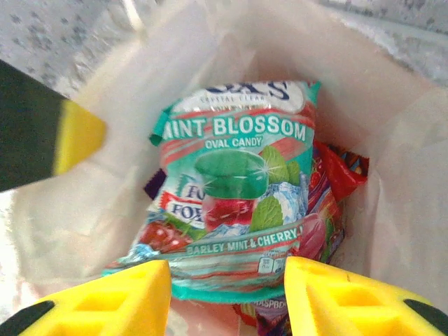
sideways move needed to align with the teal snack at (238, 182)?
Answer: Right: 0.7 centimetres
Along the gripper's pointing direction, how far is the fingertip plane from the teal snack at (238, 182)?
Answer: 7.5 centimetres
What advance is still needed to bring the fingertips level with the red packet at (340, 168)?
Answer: 12.2 centimetres
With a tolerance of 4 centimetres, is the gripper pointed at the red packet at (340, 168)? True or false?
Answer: False
